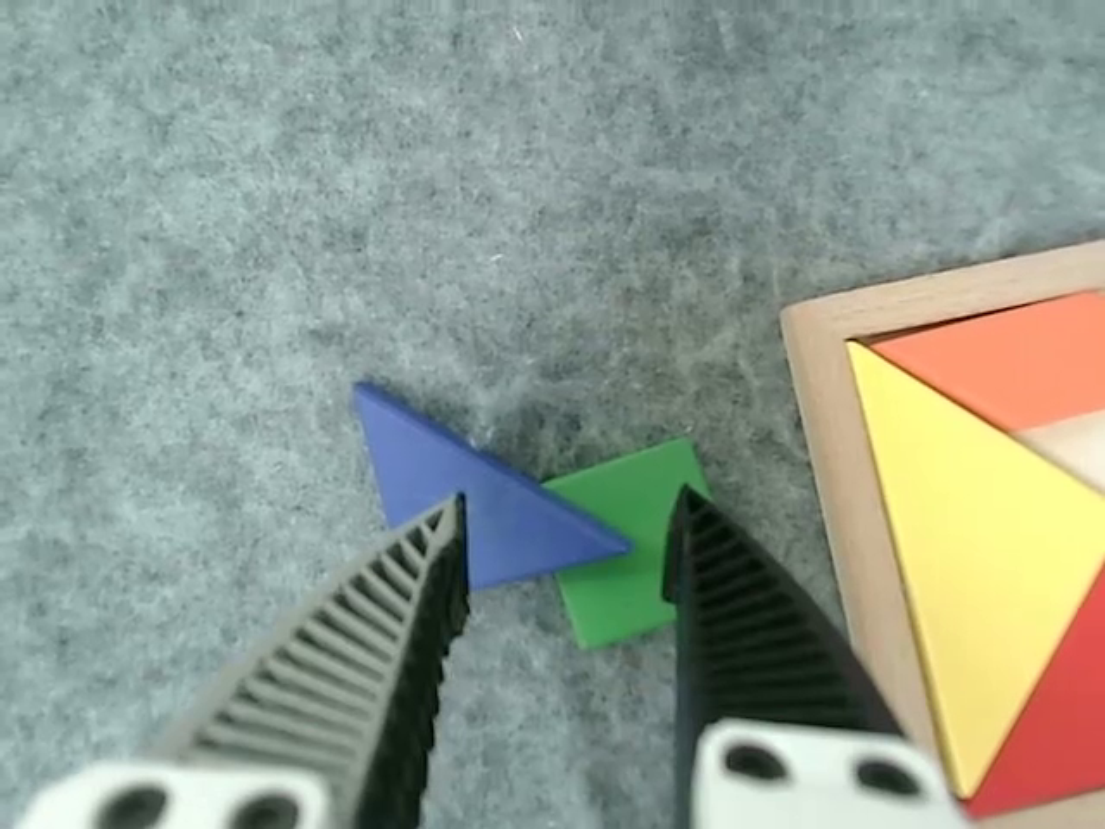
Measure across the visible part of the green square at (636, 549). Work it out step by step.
Actual span ≈ 3.5 cm
Edges: (608, 463), (662, 624)
Span in pixels = sqrt((662 - 608)^2 + (624 - 463)^2) = 170 px
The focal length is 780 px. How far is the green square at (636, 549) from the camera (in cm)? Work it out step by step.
Distance = focal length * actual span / span in pixels = 780 * 3.5 / 170 = 16.1 cm
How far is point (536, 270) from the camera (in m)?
0.176
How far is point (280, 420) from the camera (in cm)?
17.4
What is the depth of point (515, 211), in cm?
17.8
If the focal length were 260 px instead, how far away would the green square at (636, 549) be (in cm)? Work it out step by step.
Distance = focal length * actual span / span in pixels = 260 * 3.5 / 170 = 5.4 cm
